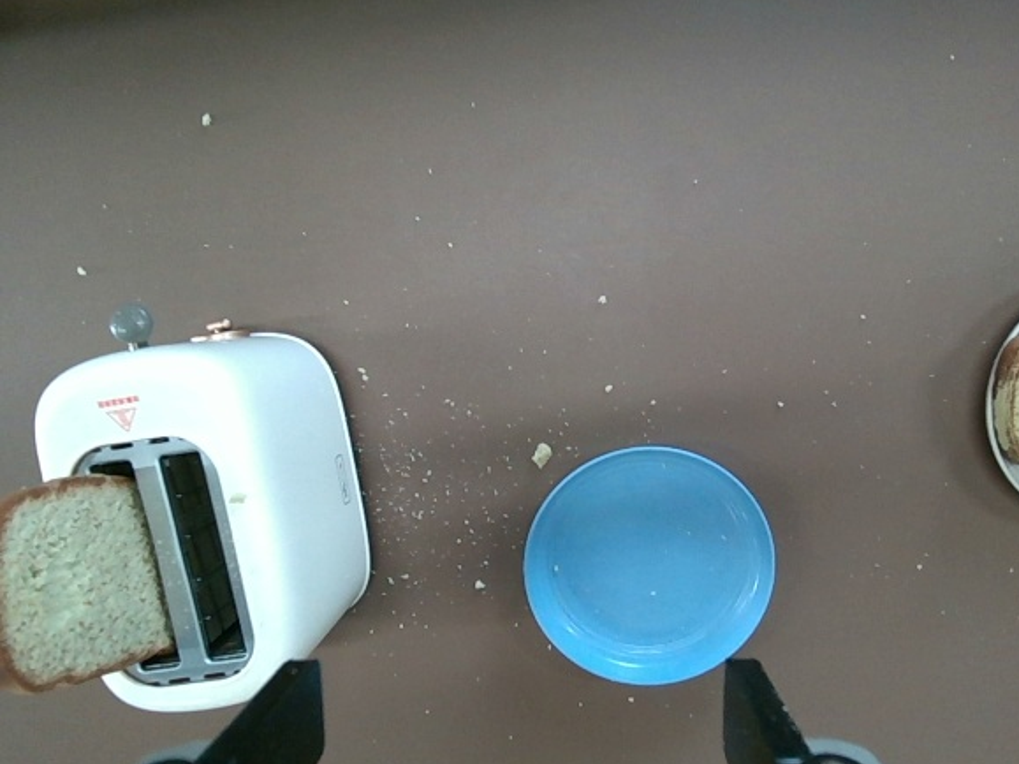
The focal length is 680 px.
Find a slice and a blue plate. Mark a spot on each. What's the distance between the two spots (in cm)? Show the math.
Slice: at (83, 615), depth ~ 35.7 cm
Blue plate: at (652, 548), depth ~ 55.5 cm
Difference in the image plane ~ 32.4 cm
Depth difference = 55.5 - 35.7 = 19.8 cm
Distance = sqrt(difference in the image plane**2 + depth difference**2) = sqrt(32.4**2 + 19.8**2) = 38.0 cm
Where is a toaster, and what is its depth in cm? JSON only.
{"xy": [224, 421], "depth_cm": 38.7}
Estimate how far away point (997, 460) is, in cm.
54.6
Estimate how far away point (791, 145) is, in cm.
51.1
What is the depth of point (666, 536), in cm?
55.2
